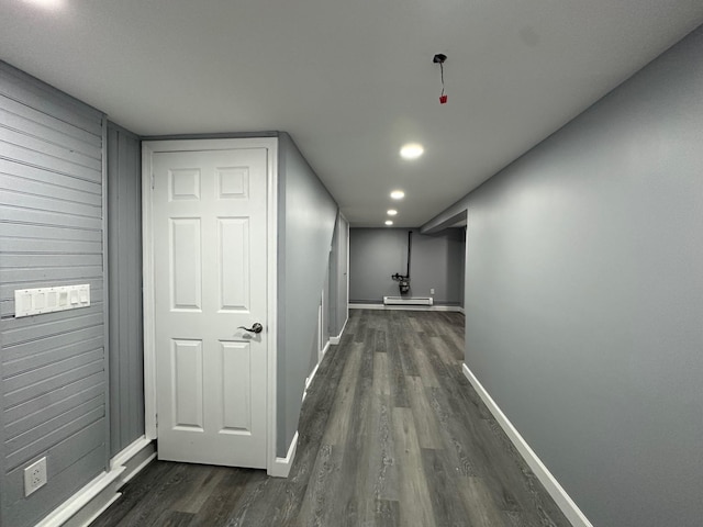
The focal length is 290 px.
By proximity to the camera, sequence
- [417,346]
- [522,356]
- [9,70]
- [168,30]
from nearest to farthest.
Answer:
1. [168,30]
2. [9,70]
3. [522,356]
4. [417,346]

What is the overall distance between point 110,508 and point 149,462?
365 millimetres

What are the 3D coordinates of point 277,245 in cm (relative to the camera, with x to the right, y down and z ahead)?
(-50, -12, 192)

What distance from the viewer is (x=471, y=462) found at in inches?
82.6

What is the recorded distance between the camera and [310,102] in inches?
59.4

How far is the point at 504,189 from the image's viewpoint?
8.59 feet

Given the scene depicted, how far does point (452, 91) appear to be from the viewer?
1379 millimetres

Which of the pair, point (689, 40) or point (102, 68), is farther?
point (102, 68)

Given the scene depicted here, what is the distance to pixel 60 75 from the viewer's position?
4.24 feet

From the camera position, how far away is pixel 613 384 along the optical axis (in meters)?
1.38

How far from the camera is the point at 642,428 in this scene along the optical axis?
1226mm

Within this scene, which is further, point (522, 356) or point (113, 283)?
point (522, 356)

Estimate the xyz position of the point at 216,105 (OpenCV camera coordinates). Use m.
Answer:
(-0.74, -0.86, 1.57)

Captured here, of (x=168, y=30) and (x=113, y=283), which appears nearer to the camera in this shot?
(x=168, y=30)

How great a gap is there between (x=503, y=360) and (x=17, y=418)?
3117mm

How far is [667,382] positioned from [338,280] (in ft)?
13.6

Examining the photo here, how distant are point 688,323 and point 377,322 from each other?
5.71 m

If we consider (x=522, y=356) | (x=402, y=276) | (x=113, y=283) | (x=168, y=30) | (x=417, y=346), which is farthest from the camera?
(x=402, y=276)

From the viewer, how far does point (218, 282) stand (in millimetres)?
1979

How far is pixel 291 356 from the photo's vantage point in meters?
2.12

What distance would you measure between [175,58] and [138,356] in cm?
185

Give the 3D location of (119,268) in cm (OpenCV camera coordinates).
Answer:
(-149, 3, 184)

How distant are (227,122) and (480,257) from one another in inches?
109
